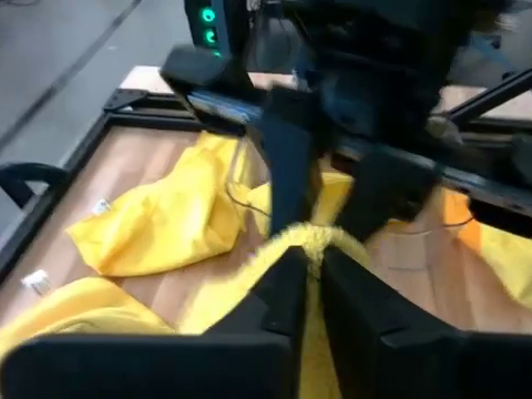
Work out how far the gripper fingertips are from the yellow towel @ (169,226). 37 cm.
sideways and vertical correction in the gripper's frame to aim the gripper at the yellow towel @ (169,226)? Left: 15 cm, down: 12 cm.
